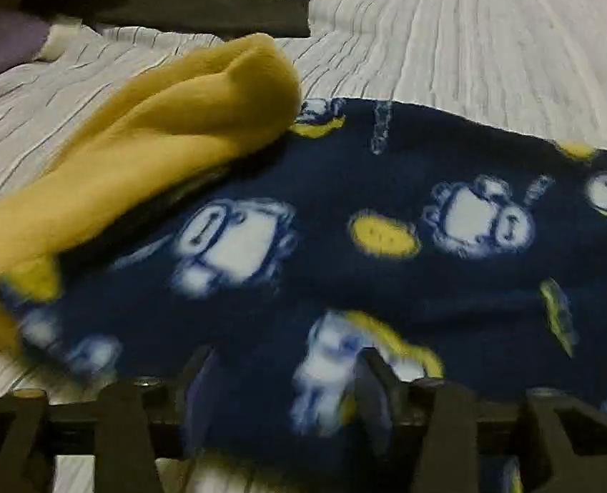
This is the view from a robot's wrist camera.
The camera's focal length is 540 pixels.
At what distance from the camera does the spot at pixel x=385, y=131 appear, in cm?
26.5 cm.

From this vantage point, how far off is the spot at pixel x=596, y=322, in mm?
184 mm.

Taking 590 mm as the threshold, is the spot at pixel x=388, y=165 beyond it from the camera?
Nope.

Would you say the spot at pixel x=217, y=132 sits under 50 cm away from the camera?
Yep.

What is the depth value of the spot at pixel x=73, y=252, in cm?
20.6 cm.

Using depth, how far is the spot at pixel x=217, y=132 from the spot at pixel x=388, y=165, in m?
0.082 m.

